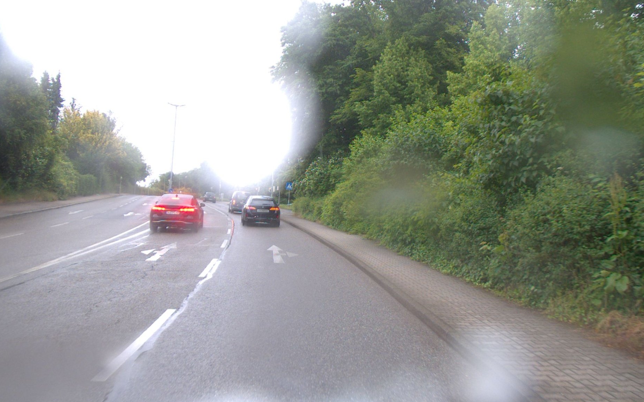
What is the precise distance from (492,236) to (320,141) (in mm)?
36063

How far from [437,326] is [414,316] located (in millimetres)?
625

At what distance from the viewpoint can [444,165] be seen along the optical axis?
15.2 m

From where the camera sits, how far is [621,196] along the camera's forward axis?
260 inches

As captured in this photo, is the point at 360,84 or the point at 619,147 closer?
the point at 619,147

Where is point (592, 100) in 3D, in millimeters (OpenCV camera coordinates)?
(4034, -1438, 8349)

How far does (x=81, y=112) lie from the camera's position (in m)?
76.8

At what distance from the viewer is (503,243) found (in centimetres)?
924

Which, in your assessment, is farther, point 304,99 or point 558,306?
point 304,99

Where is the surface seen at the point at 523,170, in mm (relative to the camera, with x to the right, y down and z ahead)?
(3340, -478, 9297)

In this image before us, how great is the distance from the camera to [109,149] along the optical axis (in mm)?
76988

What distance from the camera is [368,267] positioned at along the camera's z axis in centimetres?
1180

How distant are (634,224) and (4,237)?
57.9 feet

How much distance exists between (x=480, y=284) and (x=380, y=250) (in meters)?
5.98

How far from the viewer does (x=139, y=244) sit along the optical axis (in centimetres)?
1666

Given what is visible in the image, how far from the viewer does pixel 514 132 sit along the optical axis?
31.5 ft

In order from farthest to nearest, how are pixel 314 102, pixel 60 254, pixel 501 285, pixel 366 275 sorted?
pixel 314 102 > pixel 60 254 > pixel 366 275 > pixel 501 285

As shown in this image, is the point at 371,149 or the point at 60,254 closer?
the point at 60,254

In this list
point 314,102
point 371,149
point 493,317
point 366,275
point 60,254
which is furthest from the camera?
point 314,102

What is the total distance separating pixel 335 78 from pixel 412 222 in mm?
26156

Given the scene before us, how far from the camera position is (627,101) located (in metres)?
7.97

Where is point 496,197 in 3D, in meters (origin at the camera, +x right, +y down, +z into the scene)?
(3.08, -0.06, 9.90)

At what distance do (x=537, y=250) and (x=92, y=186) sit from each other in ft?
213
